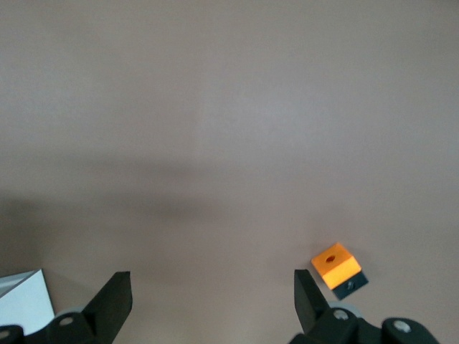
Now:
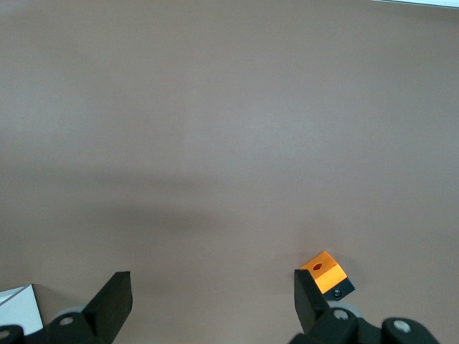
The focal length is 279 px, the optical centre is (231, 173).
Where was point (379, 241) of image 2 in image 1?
[394, 235]
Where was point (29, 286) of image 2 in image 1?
[39, 271]
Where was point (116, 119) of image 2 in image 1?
[127, 103]
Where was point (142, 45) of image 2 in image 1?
[155, 26]
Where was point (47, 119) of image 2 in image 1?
[56, 102]
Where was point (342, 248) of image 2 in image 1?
[356, 240]
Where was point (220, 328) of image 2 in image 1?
[229, 318]
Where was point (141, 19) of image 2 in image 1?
out of view
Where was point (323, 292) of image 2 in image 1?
[333, 286]
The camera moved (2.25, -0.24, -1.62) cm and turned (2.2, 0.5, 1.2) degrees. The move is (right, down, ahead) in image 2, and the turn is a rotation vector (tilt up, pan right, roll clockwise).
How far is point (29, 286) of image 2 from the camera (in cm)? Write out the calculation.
Match in image 1: (39, 271)
Lens distortion: small
Without the rotation = (39, 271) rotated by (-2.2, -0.5, -1.2) degrees = (35, 288)
Parallax in x = 35 − 29 = 6 px, too small to triangulate
Estimated depth ≈ 59.4 cm
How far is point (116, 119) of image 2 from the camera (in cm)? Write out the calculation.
Match in image 1: (127, 103)
Lens distortion: small
Without the rotation = (127, 103) rotated by (-2.2, -0.5, -1.2) degrees = (124, 116)
Parallax in x = 124 − 116 = 8 px, too small to triangulate
Estimated depth ≈ 57.7 cm
